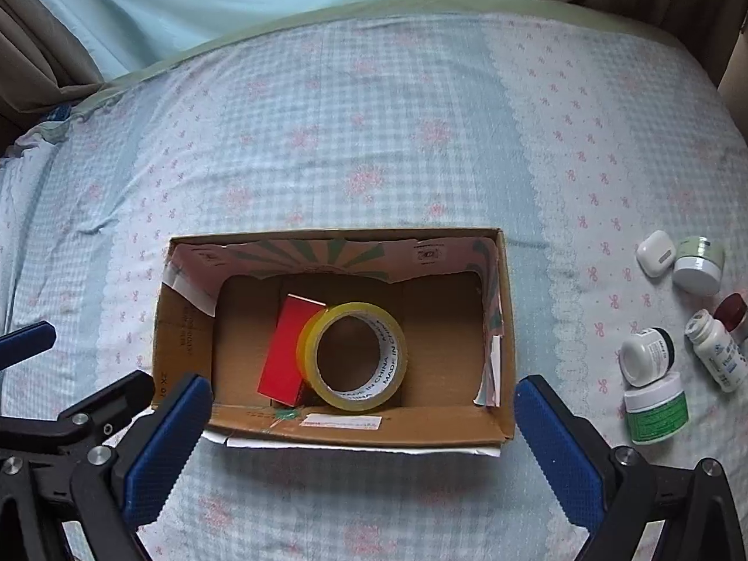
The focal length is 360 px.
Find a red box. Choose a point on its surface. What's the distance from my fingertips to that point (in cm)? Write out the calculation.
Where the fingertips would meet: pixel (363, 372), depth ~ 12.9 cm
Red box: pixel (287, 353), depth ~ 32.1 cm
Forward = object depth - fingertip depth = 32.1 - 12.9 = 19.2 cm
Right of the fingertips ~ -6.8 cm
Down from the fingertips ~ 3.7 cm
Straight-line distance = sqrt(forward**2 + right**2 + down**2) = sqrt(19.2**2 + (-6.8)**2 + 3.7**2) = 20.7 cm
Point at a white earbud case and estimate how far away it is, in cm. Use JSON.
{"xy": [655, 254], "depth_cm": 29.3}
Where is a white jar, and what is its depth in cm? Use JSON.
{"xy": [647, 356], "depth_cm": 24.7}
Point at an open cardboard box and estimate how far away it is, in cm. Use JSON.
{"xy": [184, 333], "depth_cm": 32.6}
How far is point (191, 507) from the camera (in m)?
0.320
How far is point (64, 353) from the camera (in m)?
0.422
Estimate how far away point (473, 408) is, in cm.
28.6
